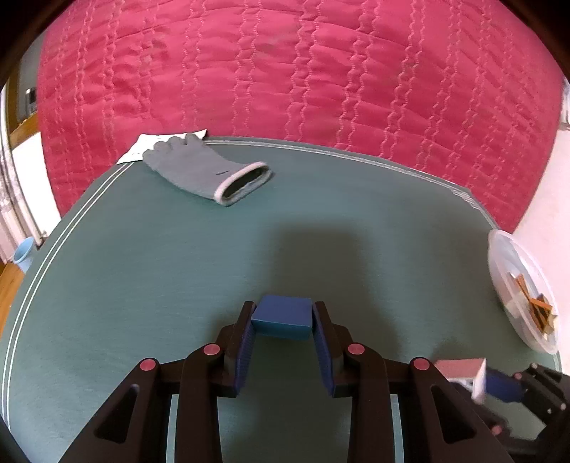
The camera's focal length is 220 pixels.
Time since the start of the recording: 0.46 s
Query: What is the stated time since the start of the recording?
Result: The stated time since the start of the recording is 0.46 s.
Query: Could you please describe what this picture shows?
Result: A black gripper holds a blue block above a dark green table, on which a grey glove and a white bowl-like container rest in front of a red quilted covering.
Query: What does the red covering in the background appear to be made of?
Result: It appears to be made of quilted fabric.
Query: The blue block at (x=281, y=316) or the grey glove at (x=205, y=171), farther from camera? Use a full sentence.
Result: From the camera's viewpoint, the farther of the blue block at (x=281, y=316) and the grey glove at (x=205, y=171) is the grey glove.
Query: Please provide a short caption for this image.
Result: Gripper holding a blue block
